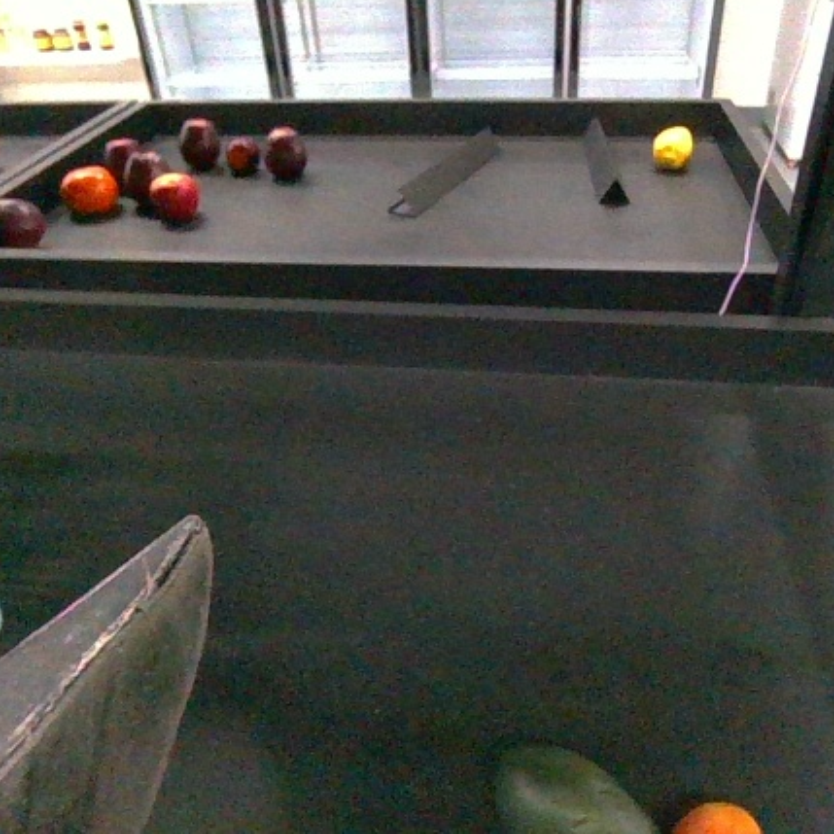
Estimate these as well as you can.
Prompt: Project the fingertip-to-green fruit at (549, 790) vector onto the approach axis: how long is it?
Response: 18.5 centimeters.

Prompt: Compared with the jaws, is the green fruit at (549, 790) on the left or the right?
Response: Right.

